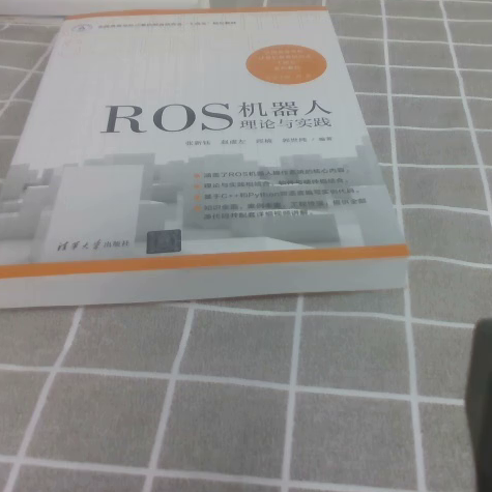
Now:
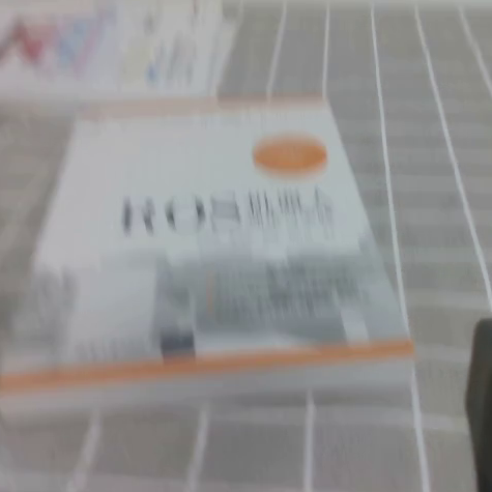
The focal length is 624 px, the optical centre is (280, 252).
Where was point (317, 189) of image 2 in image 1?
[314, 96]
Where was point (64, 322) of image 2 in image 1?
[46, 219]
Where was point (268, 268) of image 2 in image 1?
[260, 172]
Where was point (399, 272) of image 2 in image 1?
[396, 181]
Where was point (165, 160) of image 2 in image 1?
[154, 65]
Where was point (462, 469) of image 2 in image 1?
[454, 366]
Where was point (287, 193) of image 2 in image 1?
[282, 99]
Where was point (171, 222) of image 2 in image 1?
[159, 127]
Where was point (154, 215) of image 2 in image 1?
[142, 120]
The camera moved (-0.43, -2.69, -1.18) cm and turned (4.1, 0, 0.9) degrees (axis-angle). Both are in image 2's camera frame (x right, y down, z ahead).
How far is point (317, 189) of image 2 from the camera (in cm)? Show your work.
Same point in image 1: (314, 96)
Lens distortion: small
Without the rotation = (314, 96) rotated by (-4.1, 0, -0.9) degrees = (311, 142)
Disparity in y = 142 - 189 = -47 px
Pixels from centre = 142 - 252 = -110 px
Depth = (focal length * move down - pixels from centre * move ahead) / disparity = (624 * (-2.69) - (-110) * (-1.18)) / (-47) = (-1678.56 - 129.8) / (-47) = -1808.36 / (-47) = 38.5 cm
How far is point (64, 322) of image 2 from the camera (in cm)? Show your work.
Same point in image 1: (46, 219)
Lens distortion: small
Without the rotation = (46, 219) rotated by (-4.1, 0, -0.9) degrees = (46, 267)
Disparity in y = 267 - 322 = -55 px
Pixels from centre = 267 - 252 = 15 px
Depth = (focal length * move down - pixels from centre * move ahead) / disparity = (624 * (-2.69) - 15 * (-1.18)) / (-55) = (-1678.56 - (-17.7)) / (-55) = -1660.86 / (-55) = 30.2 cm
